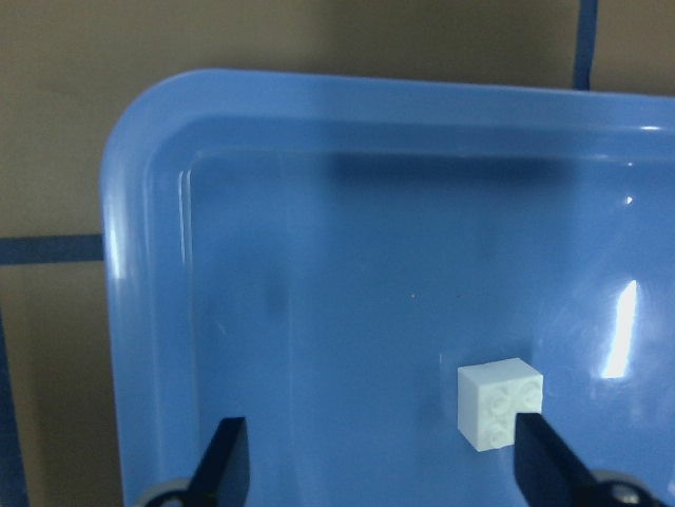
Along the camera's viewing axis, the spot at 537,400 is 8.5 inches out.
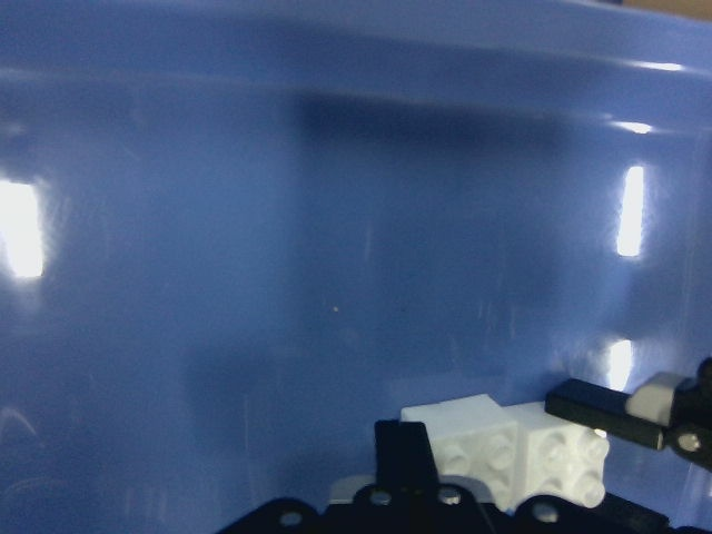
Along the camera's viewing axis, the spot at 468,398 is 6.8 inches out.
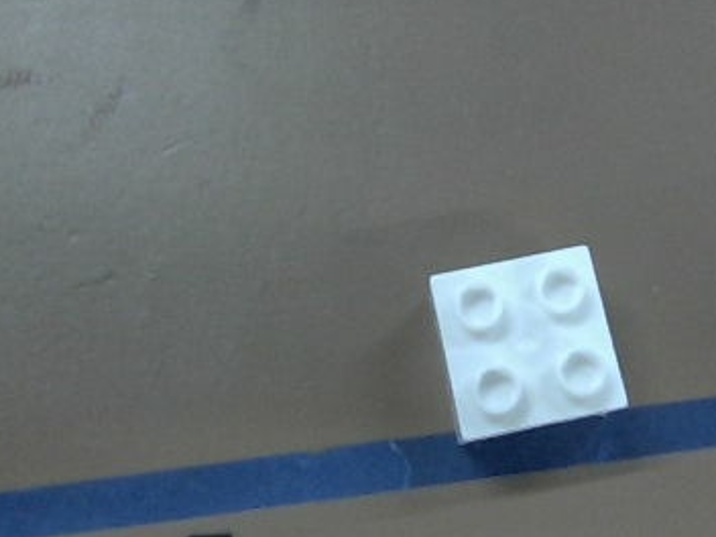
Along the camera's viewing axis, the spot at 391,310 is 7.9 inches out.
